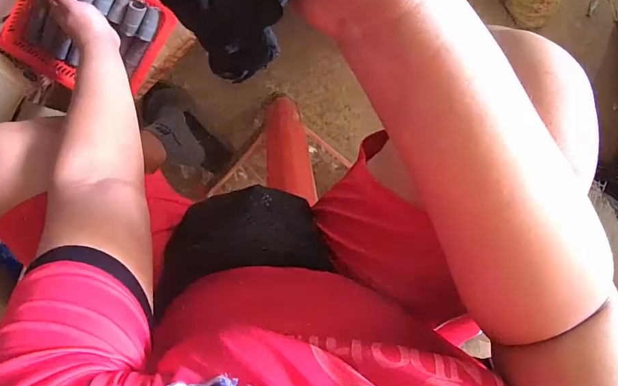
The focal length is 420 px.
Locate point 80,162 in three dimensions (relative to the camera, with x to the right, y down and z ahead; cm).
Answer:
(-21.6, -2.8, 35.4)

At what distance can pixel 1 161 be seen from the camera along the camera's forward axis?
385 millimetres

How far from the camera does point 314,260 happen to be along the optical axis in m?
0.404

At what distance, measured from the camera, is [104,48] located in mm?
475

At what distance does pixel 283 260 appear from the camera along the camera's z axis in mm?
398

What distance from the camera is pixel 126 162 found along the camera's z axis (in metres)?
0.392

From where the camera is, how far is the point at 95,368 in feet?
0.586

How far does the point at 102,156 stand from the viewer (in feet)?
1.220

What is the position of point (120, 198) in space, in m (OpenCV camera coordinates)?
(-0.162, 0.006, 0.336)

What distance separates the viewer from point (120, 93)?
1.490 feet

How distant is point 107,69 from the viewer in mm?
460
